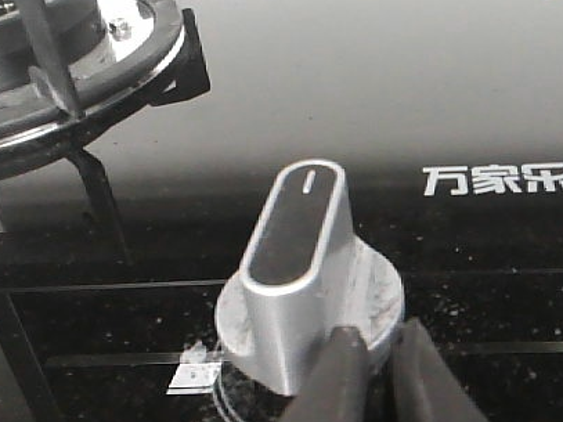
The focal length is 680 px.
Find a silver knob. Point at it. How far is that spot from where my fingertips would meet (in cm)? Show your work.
Where the fingertips would meet: at (377, 375), depth ≈ 11.6 cm
Silver knob: at (299, 258), depth ≈ 13.7 cm
Forward = object depth - fingertip depth = 13.7 - 11.6 = 2.1 cm
Right of the fingertips ≈ -1.6 cm
Down from the fingertips ≈ -1.8 cm
Straight-line distance = √(forward² + right² + down²) = √(2.1² + (-1.6)² + (-1.8)²) = 3.2 cm
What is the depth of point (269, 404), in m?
0.16
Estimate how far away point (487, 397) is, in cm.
15.5
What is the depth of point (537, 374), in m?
0.16
